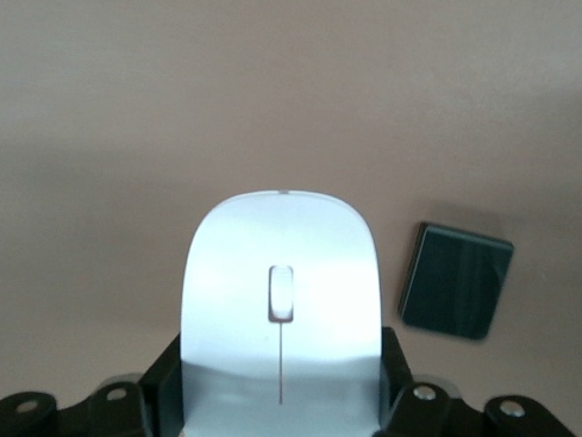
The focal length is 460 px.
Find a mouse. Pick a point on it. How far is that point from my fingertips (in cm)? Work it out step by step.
Where the fingertips would meet: pixel (286, 364), depth ≈ 16.4 cm
Mouse: pixel (281, 338), depth ≈ 12.6 cm
Forward = object depth − fingertip depth = 12.6 − 16.4 = -3.8 cm
Right of the fingertips ≈ 0.1 cm
Down from the fingertips ≈ -2.2 cm
Straight-line distance = √(forward² + right² + down²) = √((-3.8)² + 0.1² + (-2.2)²) = 4.4 cm
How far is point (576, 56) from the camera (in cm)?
34.1
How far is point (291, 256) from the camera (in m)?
0.129
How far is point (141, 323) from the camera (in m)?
0.367
